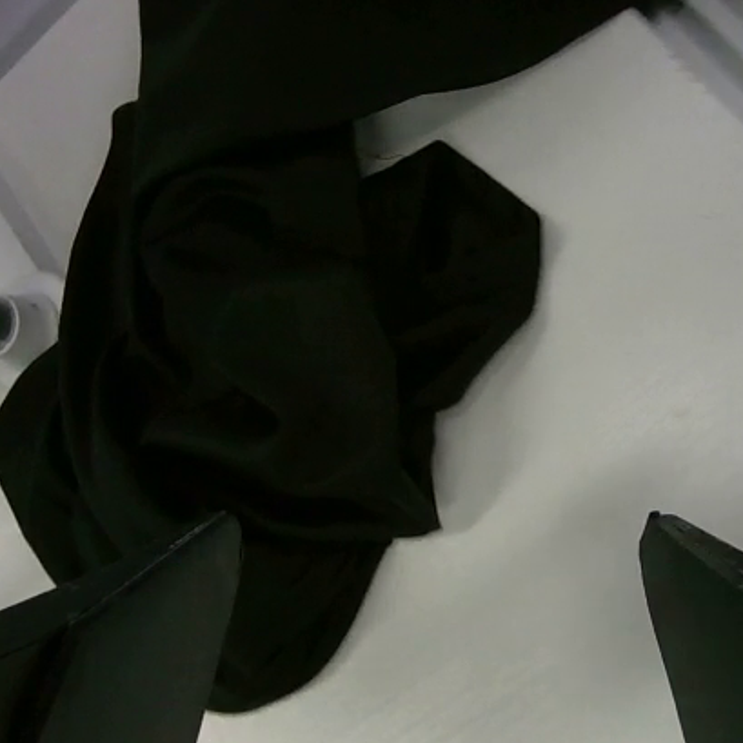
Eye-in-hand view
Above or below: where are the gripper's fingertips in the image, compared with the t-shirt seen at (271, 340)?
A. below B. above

A

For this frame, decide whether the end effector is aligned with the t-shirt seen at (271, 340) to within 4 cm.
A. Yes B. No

B

